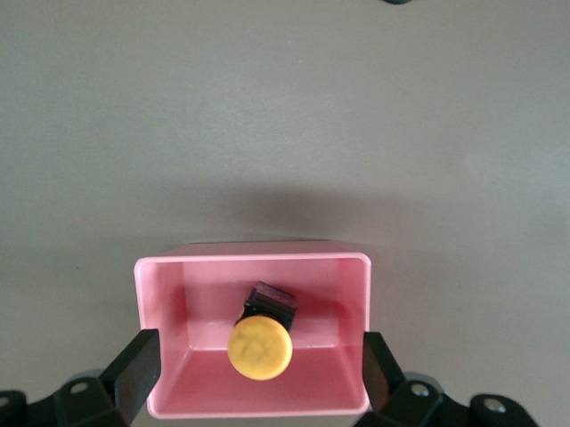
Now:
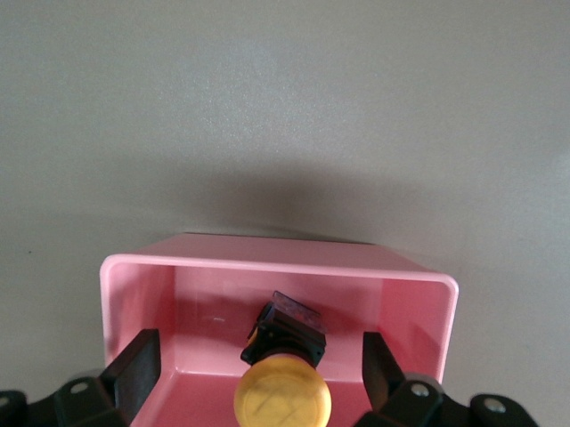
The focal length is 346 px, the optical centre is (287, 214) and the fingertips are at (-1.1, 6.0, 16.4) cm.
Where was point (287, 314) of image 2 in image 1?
[266, 295]
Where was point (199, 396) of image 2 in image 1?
[208, 364]
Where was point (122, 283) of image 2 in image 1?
[149, 278]
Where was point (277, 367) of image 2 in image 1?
[253, 322]
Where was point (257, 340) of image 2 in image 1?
[245, 313]
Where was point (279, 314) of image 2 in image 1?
[260, 295]
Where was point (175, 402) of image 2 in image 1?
[189, 373]
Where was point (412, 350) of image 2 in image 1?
[353, 313]
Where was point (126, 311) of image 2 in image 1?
[152, 301]
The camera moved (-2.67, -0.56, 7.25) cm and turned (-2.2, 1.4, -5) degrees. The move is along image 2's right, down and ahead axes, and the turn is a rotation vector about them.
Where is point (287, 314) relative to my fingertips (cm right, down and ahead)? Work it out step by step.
Same point in image 1: (266, 295)
Lens distortion: small
Corrected for the turn = (266, 295) rotated by (2.2, -1.4, 5) degrees = (251, 279)
Disparity in x = 251 − 287 = -36 px
Pixels from centre = 251 − 287 = -36 px
Depth = (focal length × move right − pixels from centre × move ahead) ÷ disparity = (346 × (-2.67) − (-36) × 7.25) ÷ (-36) = (-923.82 − (-261)) ÷ (-36) = -662.82 ÷ (-36) = 18.4 cm
Right of the camera = (x − centre x) × depth ÷ focal length = (287 − 287) × 18.4 ÷ 346 = 0.0 cm
Down from the camera = (y − centre y) × depth ÷ focal length = (314 − 214) × 18.4 ÷ 346 = 5.3 cm
Offset = (right, down, depth) − fingertips = (0.0, 5.3, 18.4) − (-1.1, 6.0, 16.4) = (1.1, -0.7, 2.0) cm
Between the fingers? no
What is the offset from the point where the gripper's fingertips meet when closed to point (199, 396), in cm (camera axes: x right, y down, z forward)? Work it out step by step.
Same point in image 1: (208, 364)
Lens distortion: small
Corrected for the turn = (208, 364) rotated by (2.2, -1.4, 5) degrees = (188, 342)
Disparity in y = 342 − 396 = -54 px
Pixels from centre = 342 − 214 = 128 px
Depth = (focal length × move down − pixels from centre × move ahead) ÷ disparity = (346 × (-0.56) − 128 × 7.25) ÷ (-54) = (-193.76 − 928) ÷ (-54) = -1121.76 ÷ (-54) = 20.8 cm
Right of the camera = (x − centre x) × depth ÷ focal length = (199 − 287) × 20.8 ÷ 346 = -5.3 cm
Down from the camera = (y − centre y) × depth ÷ focal length = (396 − 214) × 20.8 ÷ 346 = 10.9 cm
Offset = (right, down, depth) − fingertips = (-5.3, 10.9, 20.8) − (-1.1, 6.0, 16.4) = (-4.2, 4.9, 4.4) cm
Between the fingers? no
